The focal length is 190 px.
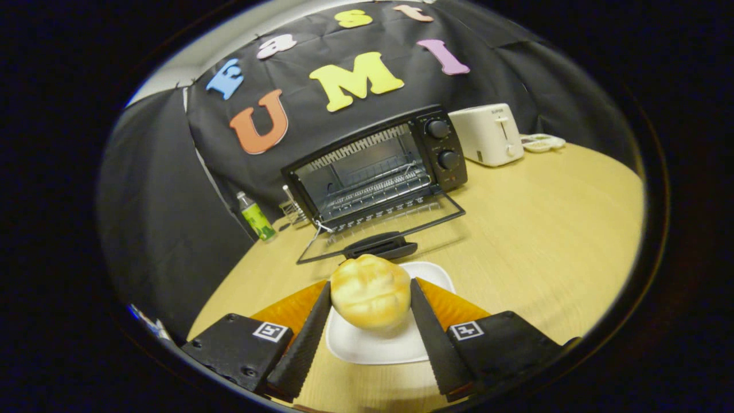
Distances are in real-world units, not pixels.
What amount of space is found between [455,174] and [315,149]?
0.255 metres

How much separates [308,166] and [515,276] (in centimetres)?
36.7

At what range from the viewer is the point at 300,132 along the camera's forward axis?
65.7 centimetres

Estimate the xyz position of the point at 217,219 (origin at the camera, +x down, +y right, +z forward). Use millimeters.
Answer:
(30, -732, 674)

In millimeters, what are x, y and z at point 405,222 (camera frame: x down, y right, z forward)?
(16, 58, 315)

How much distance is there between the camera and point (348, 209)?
0.389 metres

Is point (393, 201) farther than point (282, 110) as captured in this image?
No

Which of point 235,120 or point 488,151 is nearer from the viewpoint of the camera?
point 488,151

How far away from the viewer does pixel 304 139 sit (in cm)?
66.6

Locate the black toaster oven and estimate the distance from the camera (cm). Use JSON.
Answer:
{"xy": [375, 166], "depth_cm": 52.1}

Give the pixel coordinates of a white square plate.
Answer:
(395,343)

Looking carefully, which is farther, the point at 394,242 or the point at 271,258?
the point at 271,258

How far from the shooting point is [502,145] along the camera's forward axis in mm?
311

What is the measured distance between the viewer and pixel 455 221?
0.844 feet

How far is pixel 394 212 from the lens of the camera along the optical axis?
0.363m

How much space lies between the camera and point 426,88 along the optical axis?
0.568m

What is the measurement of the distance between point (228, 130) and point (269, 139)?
11.58 inches

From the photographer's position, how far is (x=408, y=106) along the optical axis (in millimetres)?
606

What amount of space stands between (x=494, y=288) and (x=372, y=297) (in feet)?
0.371

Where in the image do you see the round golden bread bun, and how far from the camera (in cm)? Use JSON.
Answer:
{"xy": [371, 291], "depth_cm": 11.9}
